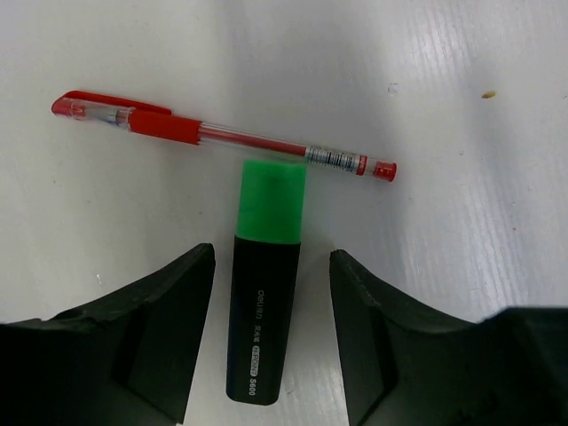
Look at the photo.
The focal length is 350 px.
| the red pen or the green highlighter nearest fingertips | green highlighter |
